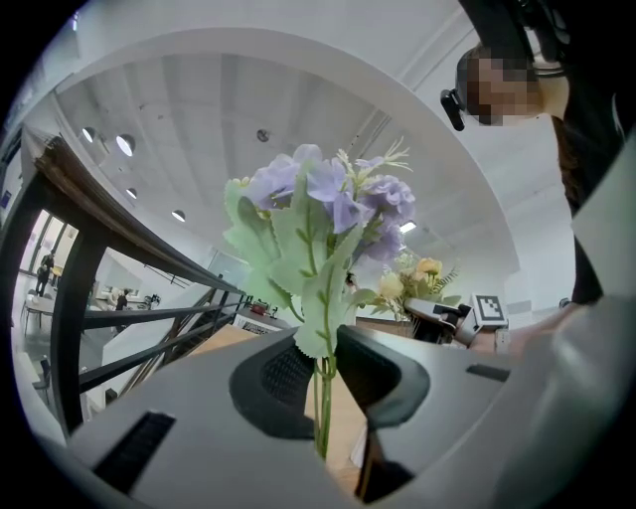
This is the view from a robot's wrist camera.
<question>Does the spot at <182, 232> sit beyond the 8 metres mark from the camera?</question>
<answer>No.</answer>
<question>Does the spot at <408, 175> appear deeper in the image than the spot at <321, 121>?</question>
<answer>Yes.</answer>
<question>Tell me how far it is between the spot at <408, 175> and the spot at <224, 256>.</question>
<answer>approx 7.18 metres</answer>
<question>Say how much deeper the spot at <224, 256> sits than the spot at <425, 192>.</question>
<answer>It's 3.80 metres farther away.</answer>
